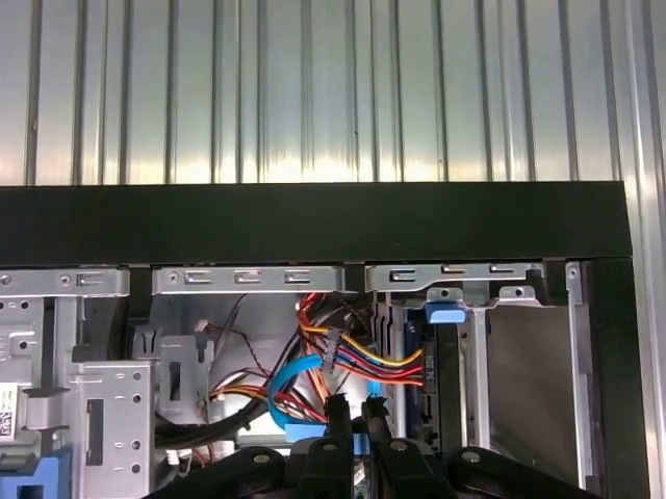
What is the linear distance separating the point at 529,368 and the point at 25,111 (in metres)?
0.447

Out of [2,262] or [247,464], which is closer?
[247,464]

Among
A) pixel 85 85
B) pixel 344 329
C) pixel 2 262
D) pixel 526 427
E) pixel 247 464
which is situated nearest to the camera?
pixel 247 464

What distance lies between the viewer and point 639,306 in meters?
0.362

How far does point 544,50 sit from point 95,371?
43.9 cm

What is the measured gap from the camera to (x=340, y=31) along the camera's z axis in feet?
1.224

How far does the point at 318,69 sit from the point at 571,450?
13.34 inches

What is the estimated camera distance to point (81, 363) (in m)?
0.183

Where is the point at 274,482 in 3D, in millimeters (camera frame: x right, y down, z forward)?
(-14, 56, 101)

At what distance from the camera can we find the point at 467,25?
0.380 metres

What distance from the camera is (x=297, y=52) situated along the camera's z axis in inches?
14.57

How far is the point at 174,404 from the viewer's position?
28.1 cm

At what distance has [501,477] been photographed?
0.100 meters

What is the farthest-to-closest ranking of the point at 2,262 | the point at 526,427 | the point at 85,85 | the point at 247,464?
the point at 85,85 → the point at 526,427 → the point at 2,262 → the point at 247,464

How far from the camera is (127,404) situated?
18.2 centimetres

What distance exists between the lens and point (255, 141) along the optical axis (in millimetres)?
362

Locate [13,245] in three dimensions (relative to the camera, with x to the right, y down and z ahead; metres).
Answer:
(-0.138, -0.004, 0.175)

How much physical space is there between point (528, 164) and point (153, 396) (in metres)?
0.352

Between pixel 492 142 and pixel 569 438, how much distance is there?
0.864ft

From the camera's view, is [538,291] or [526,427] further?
[526,427]

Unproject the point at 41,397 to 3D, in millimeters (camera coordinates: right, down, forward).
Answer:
(-127, 62, 177)

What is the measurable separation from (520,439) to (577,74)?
12.93 inches

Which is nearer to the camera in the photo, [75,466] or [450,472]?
[450,472]
